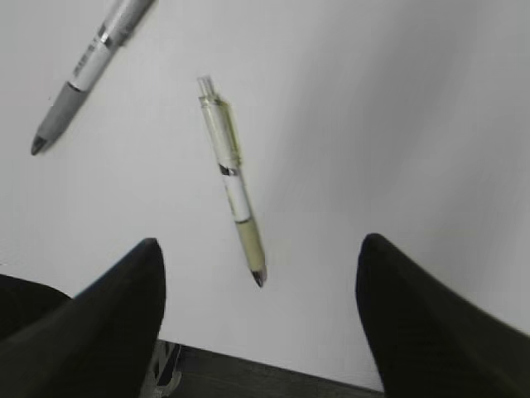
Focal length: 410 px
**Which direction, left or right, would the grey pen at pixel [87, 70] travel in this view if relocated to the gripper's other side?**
right

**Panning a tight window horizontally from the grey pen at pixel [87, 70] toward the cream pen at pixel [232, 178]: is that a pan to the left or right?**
right

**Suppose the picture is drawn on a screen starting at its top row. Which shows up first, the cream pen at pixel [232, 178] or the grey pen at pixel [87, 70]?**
the grey pen

